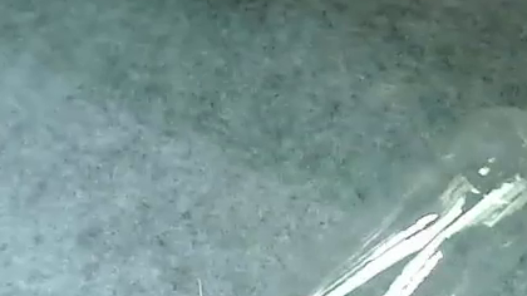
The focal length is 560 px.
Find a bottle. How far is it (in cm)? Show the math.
Pixel: (491, 195)
Endpoints: (404, 192), (499, 278)
Size in pixels = √((499 - 404)² + (278 - 192)²) = 128 px
Physical size ≈ 4.3 cm
Depth = focal length × physical size / size in pixels = 560 × 4.3 / 128 = 18.8 cm
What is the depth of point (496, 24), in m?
0.222
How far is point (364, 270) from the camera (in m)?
0.187
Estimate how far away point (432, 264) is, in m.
0.188
